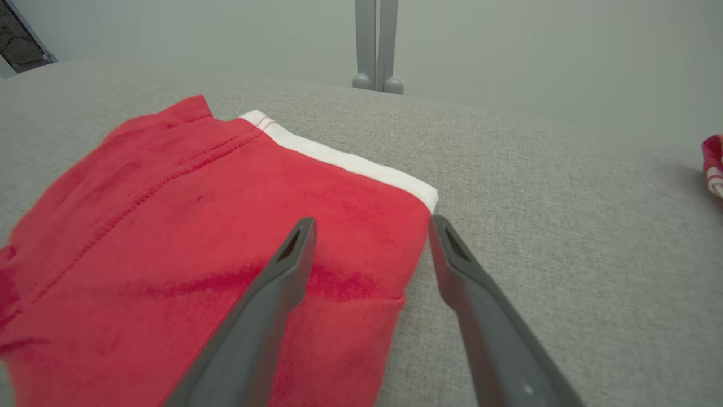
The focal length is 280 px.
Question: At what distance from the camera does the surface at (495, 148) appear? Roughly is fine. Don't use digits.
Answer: twenty-two centimetres

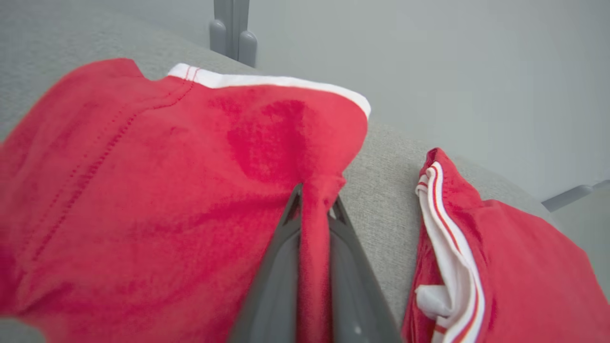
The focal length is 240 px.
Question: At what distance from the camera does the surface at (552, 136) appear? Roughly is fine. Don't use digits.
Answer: fifty-two centimetres

